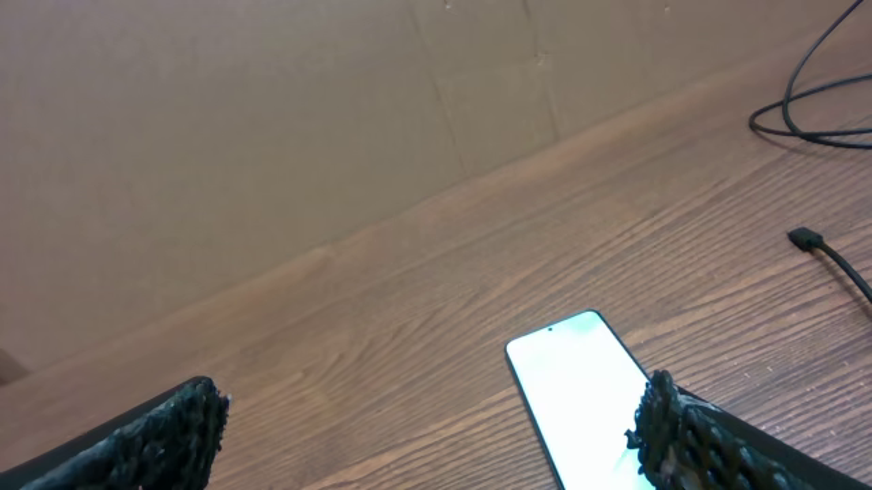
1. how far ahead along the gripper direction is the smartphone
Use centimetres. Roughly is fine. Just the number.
16
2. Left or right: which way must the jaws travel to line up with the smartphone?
right
